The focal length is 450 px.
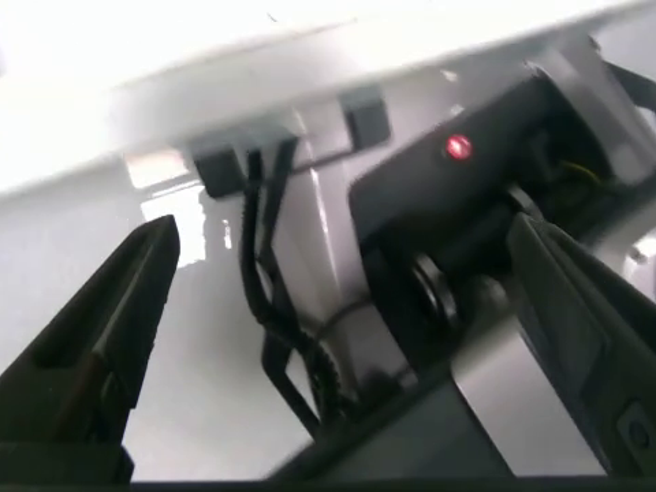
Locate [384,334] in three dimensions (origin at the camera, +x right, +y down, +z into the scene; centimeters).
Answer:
(5.9, 9.0, 45.5)

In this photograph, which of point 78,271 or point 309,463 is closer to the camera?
point 309,463

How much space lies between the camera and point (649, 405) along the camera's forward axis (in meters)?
0.077

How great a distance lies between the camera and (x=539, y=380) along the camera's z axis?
258 mm

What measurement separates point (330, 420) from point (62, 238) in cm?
46.6

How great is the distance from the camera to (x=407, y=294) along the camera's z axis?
19.12 inches

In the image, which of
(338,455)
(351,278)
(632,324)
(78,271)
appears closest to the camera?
(632,324)

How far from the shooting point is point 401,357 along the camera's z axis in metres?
0.459

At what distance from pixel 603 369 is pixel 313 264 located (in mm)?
353

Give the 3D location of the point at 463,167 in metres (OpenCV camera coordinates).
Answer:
(0.140, -0.080, 0.459)

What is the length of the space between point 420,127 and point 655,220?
8.35 inches

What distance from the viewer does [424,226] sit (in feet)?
1.559

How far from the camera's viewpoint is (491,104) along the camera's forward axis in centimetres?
44.7

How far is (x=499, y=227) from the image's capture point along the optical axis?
1.673 feet

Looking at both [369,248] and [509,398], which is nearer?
[509,398]

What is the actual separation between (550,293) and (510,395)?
0.570 feet

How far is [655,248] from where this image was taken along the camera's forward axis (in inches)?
10.96
